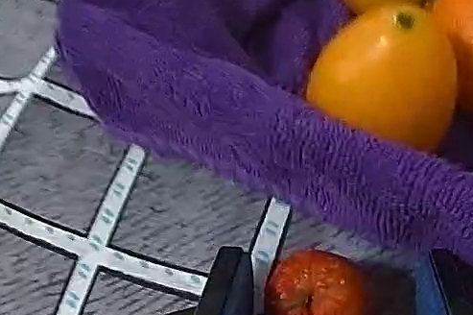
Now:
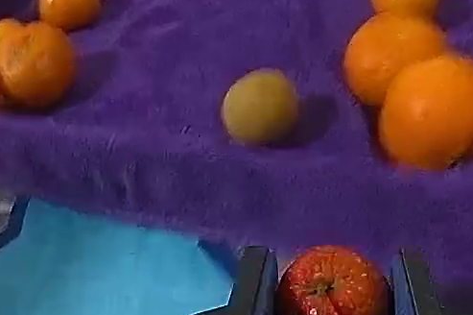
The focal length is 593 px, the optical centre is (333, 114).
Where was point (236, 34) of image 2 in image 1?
out of view
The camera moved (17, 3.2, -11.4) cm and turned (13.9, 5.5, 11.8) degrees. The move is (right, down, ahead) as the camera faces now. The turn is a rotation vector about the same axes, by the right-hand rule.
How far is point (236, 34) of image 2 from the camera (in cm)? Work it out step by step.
Match in image 1: out of view, so can't triangulate
Depth ≈ 28.1 cm
